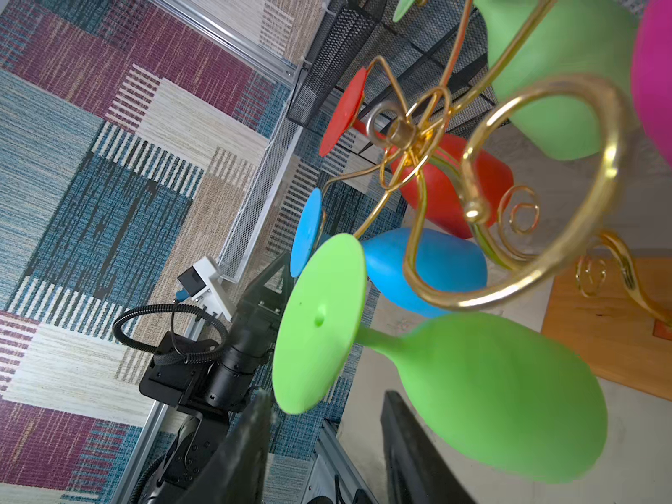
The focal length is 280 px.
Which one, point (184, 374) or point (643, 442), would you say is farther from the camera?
point (184, 374)

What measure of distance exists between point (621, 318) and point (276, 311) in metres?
0.361

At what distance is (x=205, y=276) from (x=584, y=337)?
0.444 metres

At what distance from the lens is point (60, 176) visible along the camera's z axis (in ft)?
1.801

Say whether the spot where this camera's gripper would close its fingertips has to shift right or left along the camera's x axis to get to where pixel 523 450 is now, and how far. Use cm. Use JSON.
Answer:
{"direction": "right", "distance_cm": 9.6}

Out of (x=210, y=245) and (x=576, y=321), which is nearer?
(x=576, y=321)

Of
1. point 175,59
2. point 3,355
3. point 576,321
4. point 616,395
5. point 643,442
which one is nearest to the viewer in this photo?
point 643,442

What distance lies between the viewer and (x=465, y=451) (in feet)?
0.510

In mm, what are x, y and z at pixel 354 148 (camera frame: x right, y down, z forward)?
(51, -274, 805)

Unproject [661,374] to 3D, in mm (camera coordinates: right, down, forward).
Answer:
(281, 99, 257)

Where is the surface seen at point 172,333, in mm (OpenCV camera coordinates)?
(-209, 97, 357)

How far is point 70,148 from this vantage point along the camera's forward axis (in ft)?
1.823

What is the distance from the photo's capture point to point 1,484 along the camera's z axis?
0.510 metres

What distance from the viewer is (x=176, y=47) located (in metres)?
0.635

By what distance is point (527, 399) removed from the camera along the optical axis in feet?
0.465

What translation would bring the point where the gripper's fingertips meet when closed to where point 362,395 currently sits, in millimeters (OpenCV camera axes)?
(64, 258, 560)

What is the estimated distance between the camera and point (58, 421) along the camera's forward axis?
543mm

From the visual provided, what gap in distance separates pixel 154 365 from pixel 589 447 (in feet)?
1.298

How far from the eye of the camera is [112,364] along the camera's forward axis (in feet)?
1.898

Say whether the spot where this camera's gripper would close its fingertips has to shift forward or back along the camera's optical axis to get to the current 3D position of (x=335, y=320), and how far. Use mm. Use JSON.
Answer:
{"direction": "forward", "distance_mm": 21}

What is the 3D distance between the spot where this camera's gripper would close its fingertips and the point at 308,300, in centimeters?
6.0

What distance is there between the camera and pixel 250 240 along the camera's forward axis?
0.626 metres

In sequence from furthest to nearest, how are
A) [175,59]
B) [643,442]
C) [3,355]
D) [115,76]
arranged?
[175,59]
[115,76]
[3,355]
[643,442]

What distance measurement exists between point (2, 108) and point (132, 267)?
35.9 centimetres

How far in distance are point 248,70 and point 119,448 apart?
852mm

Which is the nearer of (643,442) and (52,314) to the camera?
(643,442)

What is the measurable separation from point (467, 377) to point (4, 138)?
834mm
